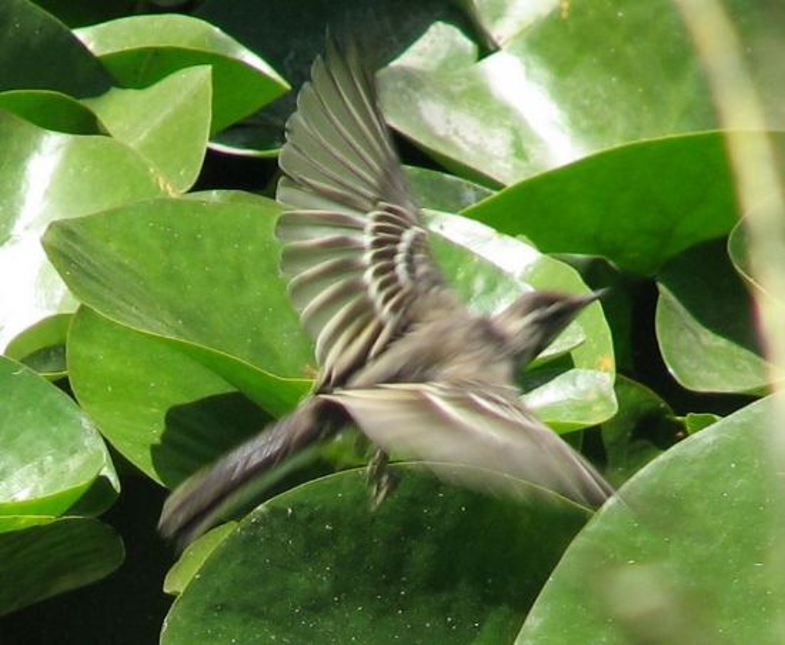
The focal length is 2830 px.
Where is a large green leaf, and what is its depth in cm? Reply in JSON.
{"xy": [256, 284], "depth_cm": 68.6}
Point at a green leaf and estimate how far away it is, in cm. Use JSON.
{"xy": [625, 201], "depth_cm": 70.3}
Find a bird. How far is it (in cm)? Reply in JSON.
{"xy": [386, 326], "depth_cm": 67.6}
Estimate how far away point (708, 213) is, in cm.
71.4
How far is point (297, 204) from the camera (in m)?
0.689
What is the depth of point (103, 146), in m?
0.717
